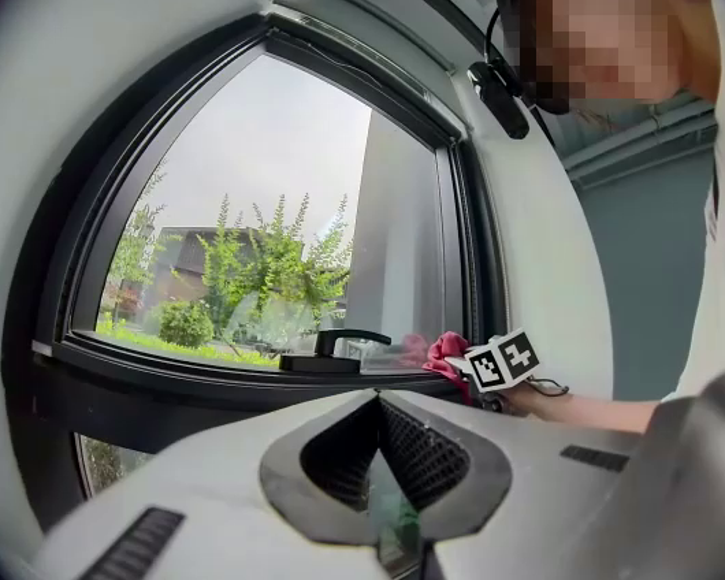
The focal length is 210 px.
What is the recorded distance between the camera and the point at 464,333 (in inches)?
17.45

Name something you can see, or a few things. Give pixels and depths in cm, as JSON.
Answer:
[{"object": "cloth", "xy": [443, 348], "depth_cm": 41.3}]

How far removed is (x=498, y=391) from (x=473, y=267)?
29.8 centimetres

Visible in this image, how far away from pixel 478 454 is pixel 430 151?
34.48 inches

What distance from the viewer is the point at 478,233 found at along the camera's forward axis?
0.500 metres

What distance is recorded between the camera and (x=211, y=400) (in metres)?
0.164

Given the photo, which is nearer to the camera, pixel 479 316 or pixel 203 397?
pixel 203 397

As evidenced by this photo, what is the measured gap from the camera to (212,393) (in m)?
0.164

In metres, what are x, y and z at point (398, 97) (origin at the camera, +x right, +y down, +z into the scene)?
(0.097, -0.563, 0.466)

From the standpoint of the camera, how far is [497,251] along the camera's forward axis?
0.466 metres

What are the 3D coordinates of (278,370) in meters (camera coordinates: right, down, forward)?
(-0.107, 0.101, 0.244)

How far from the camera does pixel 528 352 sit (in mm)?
229

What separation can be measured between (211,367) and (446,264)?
0.535 metres

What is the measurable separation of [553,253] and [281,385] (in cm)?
57.2

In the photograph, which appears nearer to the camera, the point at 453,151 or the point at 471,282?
the point at 471,282

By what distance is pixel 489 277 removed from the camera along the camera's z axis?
0.460 metres

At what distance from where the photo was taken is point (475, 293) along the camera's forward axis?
45.0 centimetres

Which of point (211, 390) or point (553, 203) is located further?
point (553, 203)
